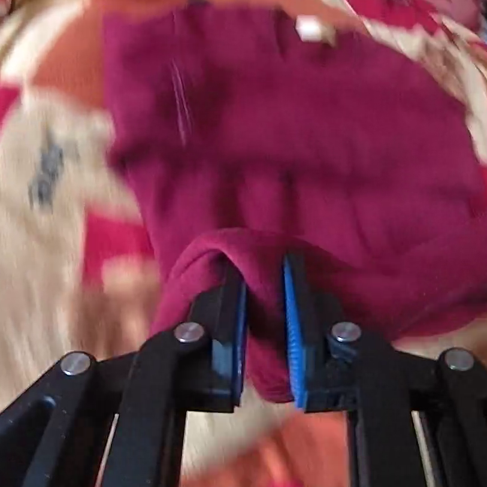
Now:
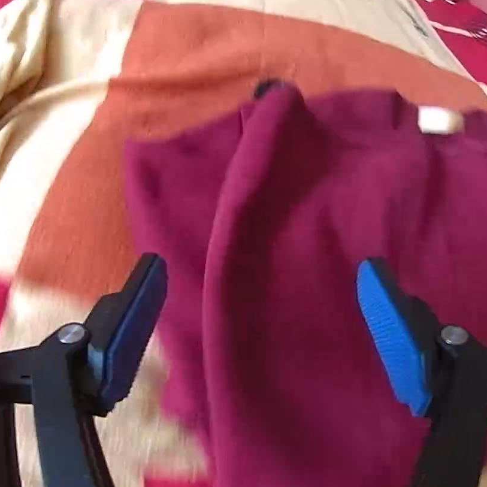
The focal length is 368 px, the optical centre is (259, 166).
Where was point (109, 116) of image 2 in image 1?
[92, 9]
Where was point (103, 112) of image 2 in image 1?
[89, 7]
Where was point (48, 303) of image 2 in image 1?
[46, 100]
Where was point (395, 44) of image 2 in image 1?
out of view
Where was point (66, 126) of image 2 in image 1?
[64, 12]
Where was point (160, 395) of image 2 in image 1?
[107, 158]
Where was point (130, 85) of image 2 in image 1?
out of view
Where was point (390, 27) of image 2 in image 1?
out of view
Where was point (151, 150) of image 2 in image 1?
[118, 23]
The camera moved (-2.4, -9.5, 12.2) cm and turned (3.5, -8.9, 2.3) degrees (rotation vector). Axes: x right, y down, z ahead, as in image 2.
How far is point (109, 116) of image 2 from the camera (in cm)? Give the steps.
Same point in image 1: (92, 9)
Lens distortion: too large to triangulate
Depth ~ 21.4 cm
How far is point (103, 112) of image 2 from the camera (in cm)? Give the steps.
Same point in image 1: (89, 7)
Lens distortion: too large to triangulate
Depth ~ 21.5 cm
